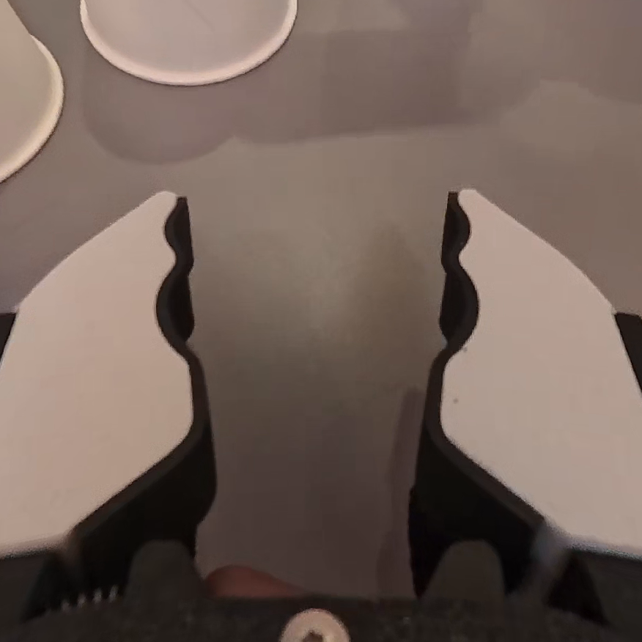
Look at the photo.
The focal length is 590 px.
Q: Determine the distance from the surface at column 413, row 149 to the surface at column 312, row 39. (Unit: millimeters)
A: 67
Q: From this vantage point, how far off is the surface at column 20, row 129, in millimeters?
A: 200
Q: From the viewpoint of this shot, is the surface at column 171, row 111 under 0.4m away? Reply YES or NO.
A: YES
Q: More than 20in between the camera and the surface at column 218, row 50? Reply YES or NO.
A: NO
